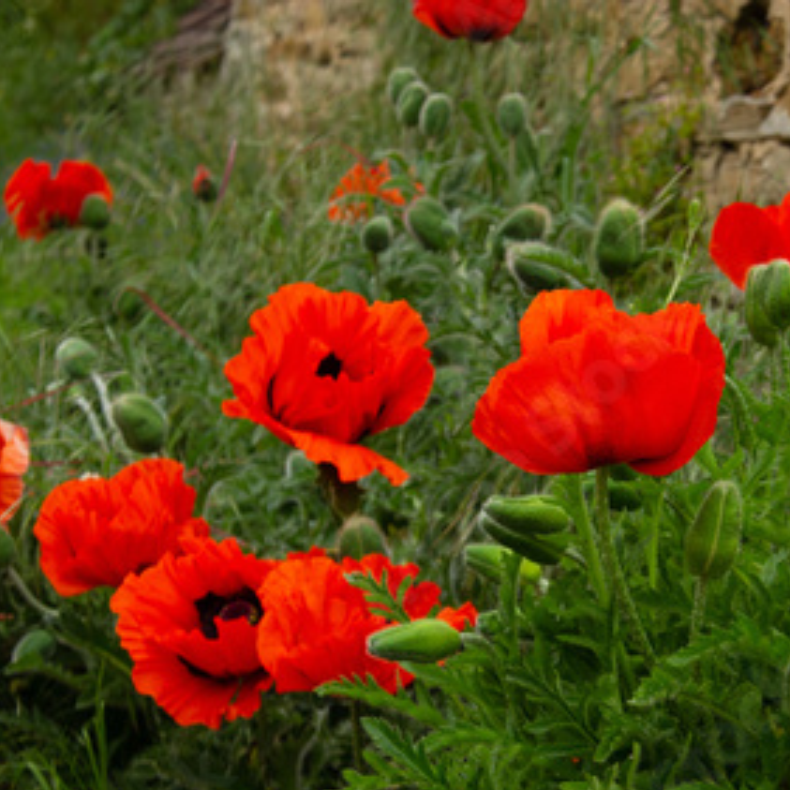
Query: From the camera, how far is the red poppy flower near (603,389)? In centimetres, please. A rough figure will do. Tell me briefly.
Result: That's 77 cm.
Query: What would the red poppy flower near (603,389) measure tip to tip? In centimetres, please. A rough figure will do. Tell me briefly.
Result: It's about 10 cm long.
